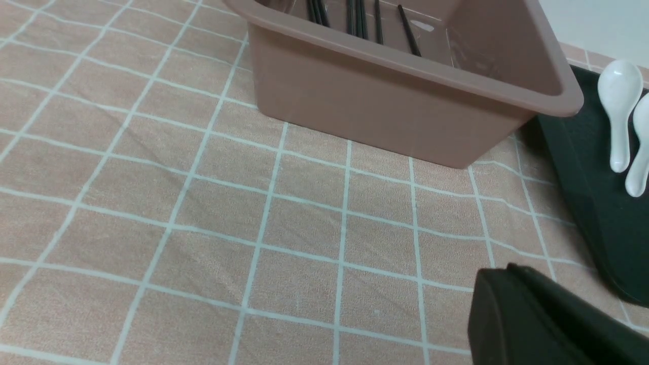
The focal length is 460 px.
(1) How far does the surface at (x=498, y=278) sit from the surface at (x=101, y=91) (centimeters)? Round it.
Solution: Just about 25 centimetres.
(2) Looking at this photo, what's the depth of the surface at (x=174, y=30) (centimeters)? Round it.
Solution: Depth: 34 centimetres.
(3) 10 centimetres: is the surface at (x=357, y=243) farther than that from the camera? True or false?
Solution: true
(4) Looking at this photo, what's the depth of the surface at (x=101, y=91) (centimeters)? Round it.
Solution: Somewhere near 27 centimetres.
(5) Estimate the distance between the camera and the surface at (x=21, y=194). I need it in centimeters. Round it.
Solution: It's 21 centimetres away.
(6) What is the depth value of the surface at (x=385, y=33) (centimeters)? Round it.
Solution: I'd say 43 centimetres.
